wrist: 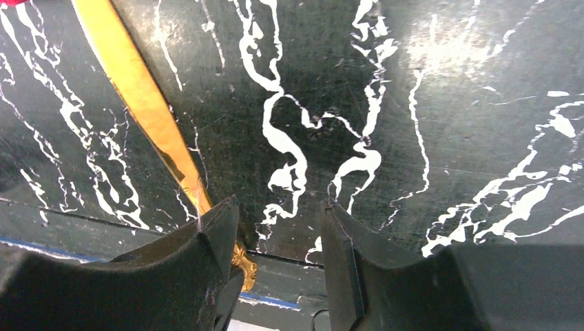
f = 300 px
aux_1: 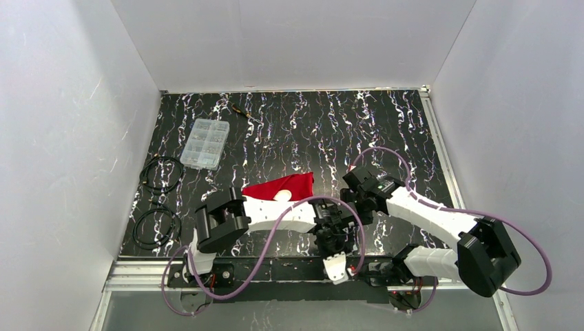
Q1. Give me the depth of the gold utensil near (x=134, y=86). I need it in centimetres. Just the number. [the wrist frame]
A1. 16.1

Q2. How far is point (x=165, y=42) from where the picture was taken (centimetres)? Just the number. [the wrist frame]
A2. 14.4

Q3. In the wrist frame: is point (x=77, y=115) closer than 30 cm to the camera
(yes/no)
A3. yes

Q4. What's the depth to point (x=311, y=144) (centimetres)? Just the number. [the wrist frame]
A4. 16.2

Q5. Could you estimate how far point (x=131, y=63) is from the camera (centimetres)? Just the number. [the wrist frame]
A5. 15.3

